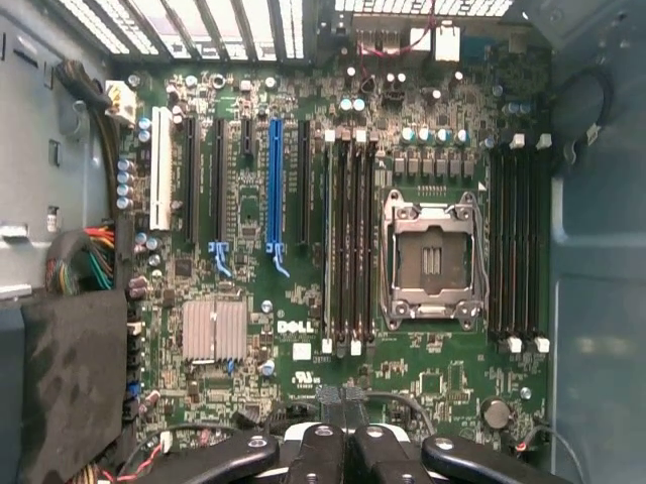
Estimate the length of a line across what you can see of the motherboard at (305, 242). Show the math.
Actual size ≈ 30.4 cm
Edges: (136, 242), (546, 244)
Size in the image = √((546 - 136)² + (244 - 242)²) = 410 px
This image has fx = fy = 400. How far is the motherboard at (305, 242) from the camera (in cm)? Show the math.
Depth = focal length · actual size / size in the image = 400 · 30.4 / 410 = 29.7 cm
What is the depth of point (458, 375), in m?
0.298
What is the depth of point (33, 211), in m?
0.215
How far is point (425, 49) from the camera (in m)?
0.271
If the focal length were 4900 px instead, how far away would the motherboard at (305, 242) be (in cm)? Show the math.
Depth = focal length · actual size / size in the image = 4900 · 30.4 / 410 = 363.3 cm
